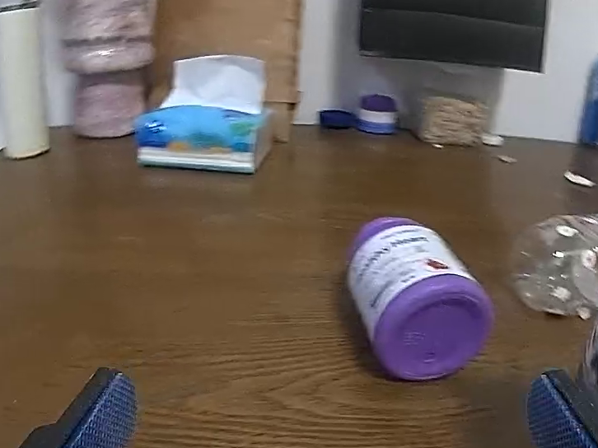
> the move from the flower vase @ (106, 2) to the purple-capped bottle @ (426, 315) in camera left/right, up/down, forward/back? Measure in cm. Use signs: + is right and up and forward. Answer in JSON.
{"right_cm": 33.4, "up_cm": -33.6, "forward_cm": -31.6}
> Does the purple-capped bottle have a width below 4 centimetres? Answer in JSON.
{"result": false}
